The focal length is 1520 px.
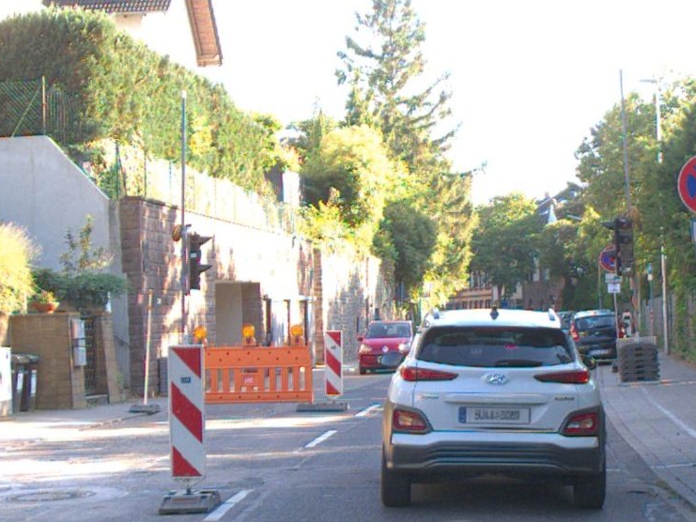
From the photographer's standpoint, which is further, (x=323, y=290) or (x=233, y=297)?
(x=323, y=290)

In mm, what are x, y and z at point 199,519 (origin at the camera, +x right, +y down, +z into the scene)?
(-1139, 1895, 11665)

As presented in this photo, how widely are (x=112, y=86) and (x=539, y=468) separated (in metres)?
22.8

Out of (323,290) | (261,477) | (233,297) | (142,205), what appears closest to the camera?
(261,477)

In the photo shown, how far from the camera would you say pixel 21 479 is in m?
15.2

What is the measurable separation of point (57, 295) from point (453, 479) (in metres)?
18.1

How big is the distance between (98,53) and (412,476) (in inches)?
863

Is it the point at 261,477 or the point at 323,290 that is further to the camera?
the point at 323,290

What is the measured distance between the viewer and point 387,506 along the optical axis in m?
12.0

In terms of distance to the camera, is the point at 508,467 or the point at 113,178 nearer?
the point at 508,467

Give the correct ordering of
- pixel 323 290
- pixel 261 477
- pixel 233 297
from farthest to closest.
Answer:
pixel 323 290
pixel 233 297
pixel 261 477

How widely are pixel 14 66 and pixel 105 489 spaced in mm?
19999

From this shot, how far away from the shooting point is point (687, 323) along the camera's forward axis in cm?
4400

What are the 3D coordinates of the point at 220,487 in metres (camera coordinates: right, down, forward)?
(-1.16, 1.96, 13.77)

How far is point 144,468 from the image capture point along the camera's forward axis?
51.8 ft

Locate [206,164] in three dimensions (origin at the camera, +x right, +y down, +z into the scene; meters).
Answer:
(-3.72, -2.40, 40.04)

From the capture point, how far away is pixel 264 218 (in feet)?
159

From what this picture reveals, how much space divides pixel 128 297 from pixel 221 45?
106 feet

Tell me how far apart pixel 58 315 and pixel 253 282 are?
14783 millimetres

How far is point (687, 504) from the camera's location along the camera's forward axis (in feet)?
40.2

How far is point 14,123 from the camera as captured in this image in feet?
106

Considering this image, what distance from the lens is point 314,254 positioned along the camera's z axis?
167 ft

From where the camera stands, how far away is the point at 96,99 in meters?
32.1
